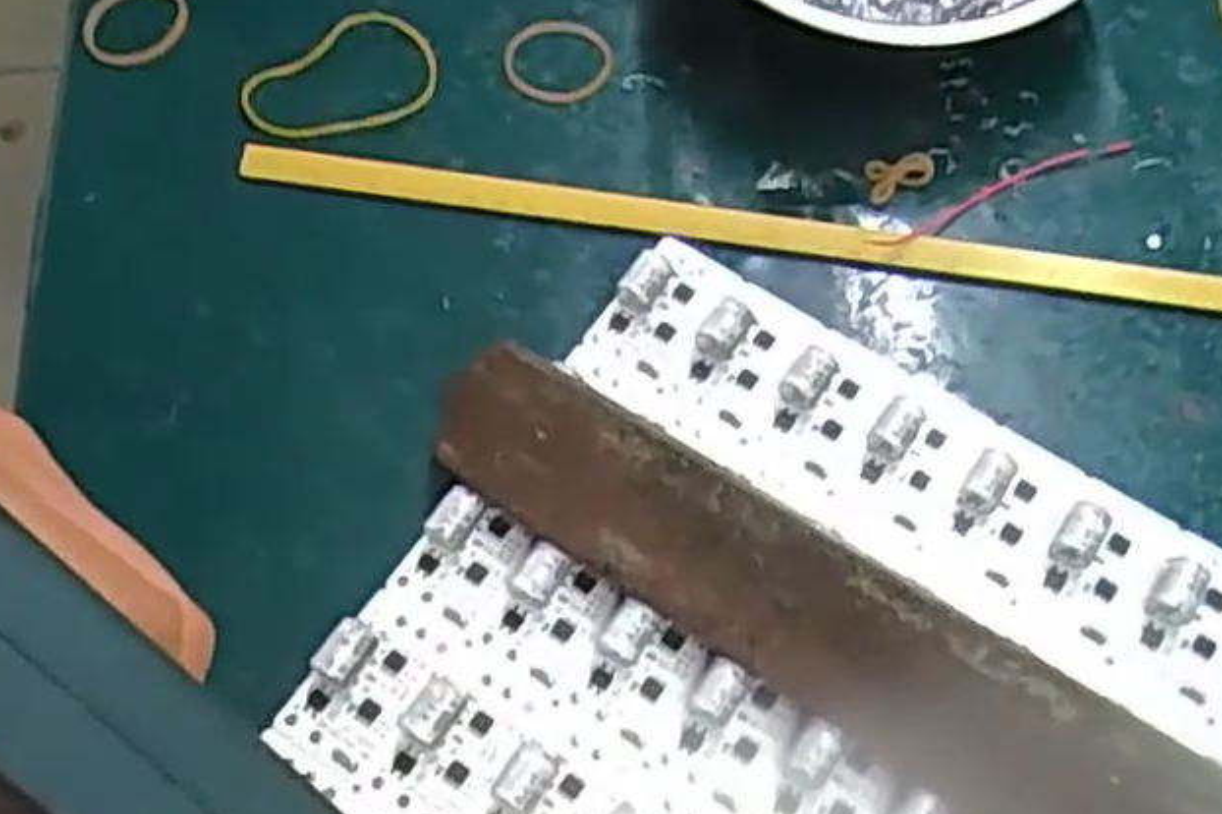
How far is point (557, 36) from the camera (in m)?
0.357
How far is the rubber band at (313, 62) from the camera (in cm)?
35.6
